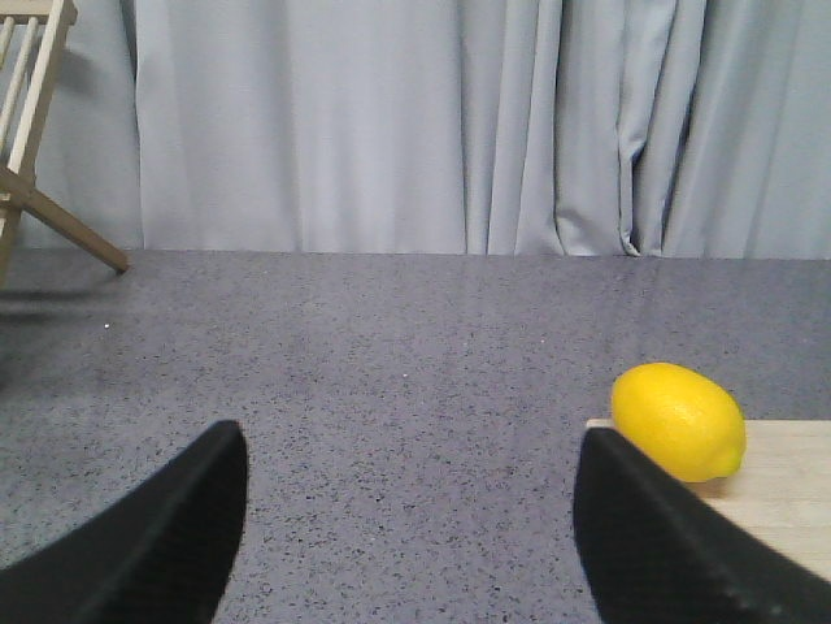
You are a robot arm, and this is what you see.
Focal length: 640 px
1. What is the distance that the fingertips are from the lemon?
Measured at the fingertips, my distance to the lemon is 311 mm.
